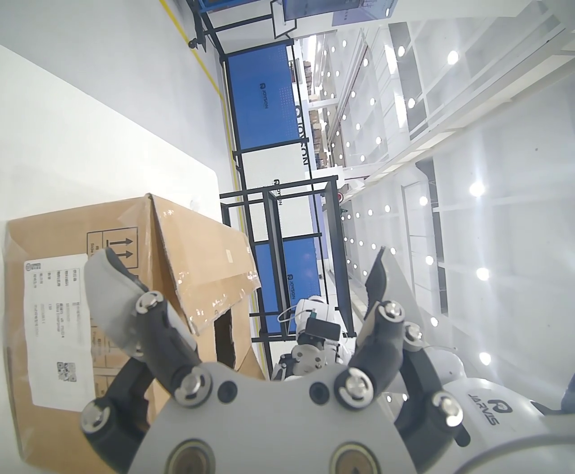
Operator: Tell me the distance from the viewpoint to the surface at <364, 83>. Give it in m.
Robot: 4.77
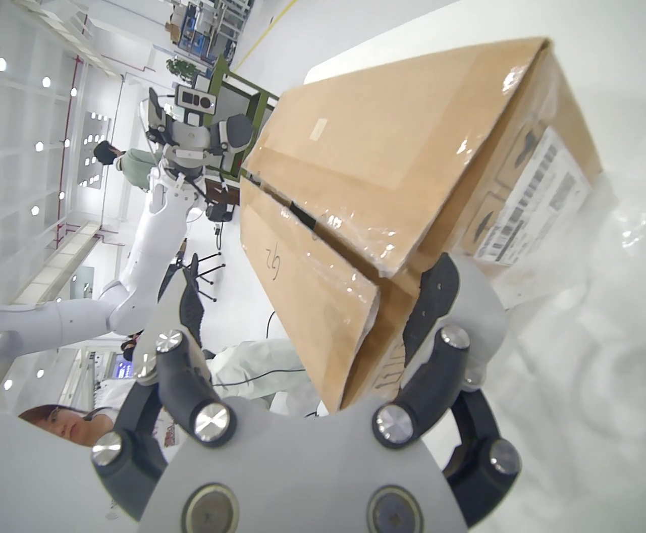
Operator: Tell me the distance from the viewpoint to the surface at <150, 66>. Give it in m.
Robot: 4.68
